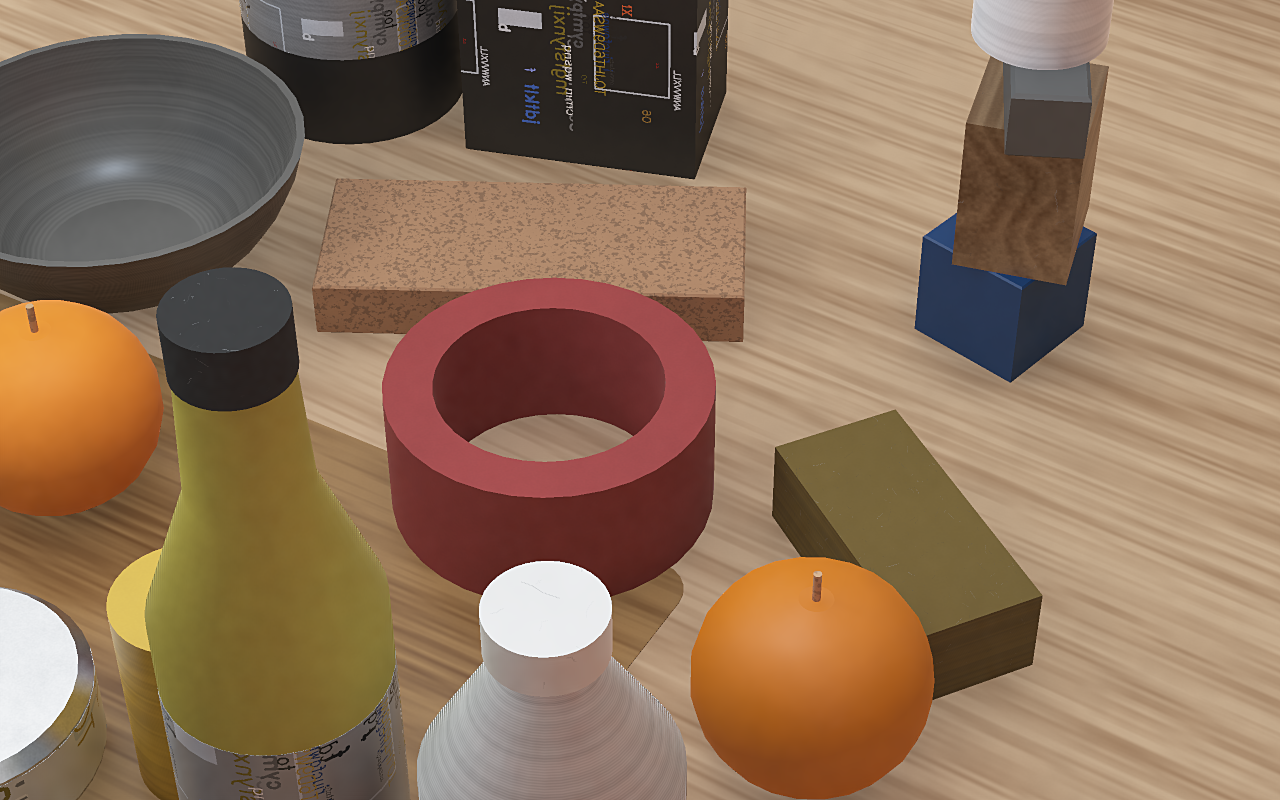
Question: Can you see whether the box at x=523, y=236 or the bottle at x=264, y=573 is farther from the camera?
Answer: Of the two, the box at x=523, y=236 and the bottle at x=264, y=573, the farther is the box.

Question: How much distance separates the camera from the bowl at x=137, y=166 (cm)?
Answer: The estimated depth of the bowl at x=137, y=166 from the camera is 97.0cm.

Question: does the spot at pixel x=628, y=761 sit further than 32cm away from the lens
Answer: Yep.

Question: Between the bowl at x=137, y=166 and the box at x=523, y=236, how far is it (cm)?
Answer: From the box at x=523, y=236 to the bowl at x=137, y=166 it is 16.4cm.

